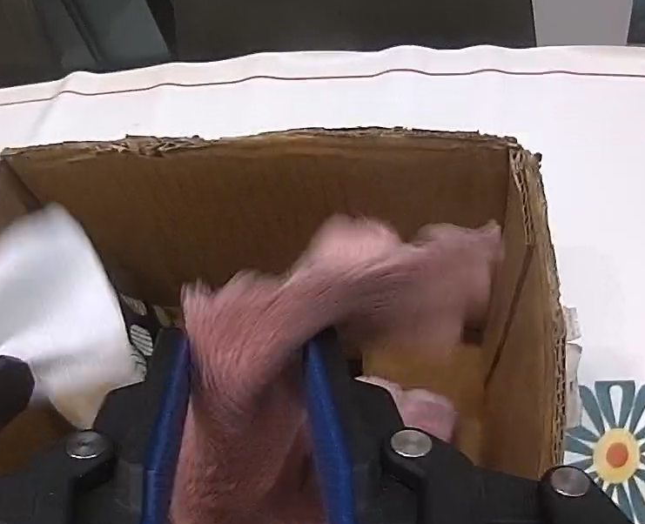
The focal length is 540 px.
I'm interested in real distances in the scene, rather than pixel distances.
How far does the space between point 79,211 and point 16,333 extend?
0.11 metres

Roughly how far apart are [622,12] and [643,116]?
1.07 metres

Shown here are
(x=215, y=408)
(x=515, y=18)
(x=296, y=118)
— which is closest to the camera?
(x=215, y=408)

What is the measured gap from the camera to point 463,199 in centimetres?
19.5

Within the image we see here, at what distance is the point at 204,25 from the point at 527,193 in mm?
466

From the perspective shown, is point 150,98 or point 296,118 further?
point 150,98

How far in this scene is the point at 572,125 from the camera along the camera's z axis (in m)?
0.36

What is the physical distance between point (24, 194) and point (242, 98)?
0.25 metres

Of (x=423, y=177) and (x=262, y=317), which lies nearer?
(x=262, y=317)

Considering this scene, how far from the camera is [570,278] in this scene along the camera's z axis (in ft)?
0.99

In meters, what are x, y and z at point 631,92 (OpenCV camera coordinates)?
(0.259, -0.128, 0.373)

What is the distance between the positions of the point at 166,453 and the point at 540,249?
0.382 ft

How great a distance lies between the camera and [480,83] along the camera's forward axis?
0.41m

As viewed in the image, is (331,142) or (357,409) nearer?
(357,409)

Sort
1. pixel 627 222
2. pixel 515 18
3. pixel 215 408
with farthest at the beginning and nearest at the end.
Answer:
pixel 515 18 > pixel 627 222 > pixel 215 408

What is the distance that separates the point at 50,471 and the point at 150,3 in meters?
1.65

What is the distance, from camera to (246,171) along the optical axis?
0.661 feet

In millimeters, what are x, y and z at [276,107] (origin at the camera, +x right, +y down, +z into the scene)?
(-37, -128, 432)

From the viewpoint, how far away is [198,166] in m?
0.20

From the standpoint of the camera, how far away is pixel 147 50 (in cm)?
165.1

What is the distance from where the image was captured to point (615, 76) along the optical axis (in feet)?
1.26

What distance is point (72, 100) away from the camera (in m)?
0.50

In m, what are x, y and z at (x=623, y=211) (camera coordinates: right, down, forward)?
(0.203, -0.028, 0.318)
